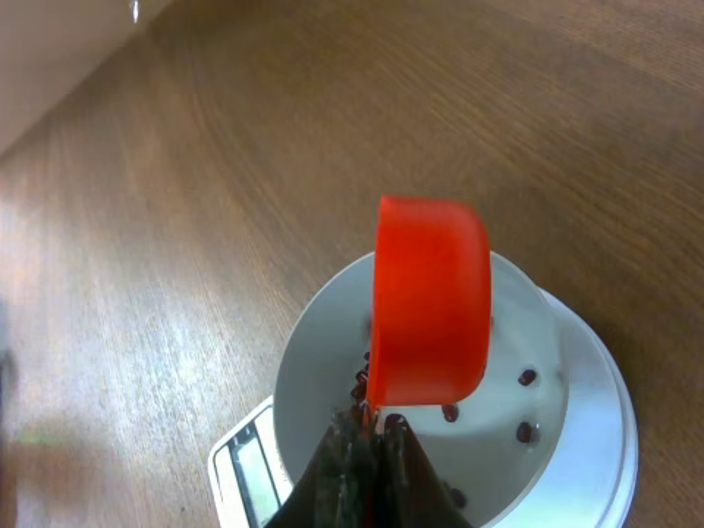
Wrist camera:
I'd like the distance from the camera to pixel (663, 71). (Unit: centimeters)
28.8 cm

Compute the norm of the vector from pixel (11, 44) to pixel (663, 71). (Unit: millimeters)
880 mm

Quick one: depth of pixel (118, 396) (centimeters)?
39.0 cm

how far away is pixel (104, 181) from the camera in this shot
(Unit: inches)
23.2 in

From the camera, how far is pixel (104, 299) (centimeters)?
46.5 cm

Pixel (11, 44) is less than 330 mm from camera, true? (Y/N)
N

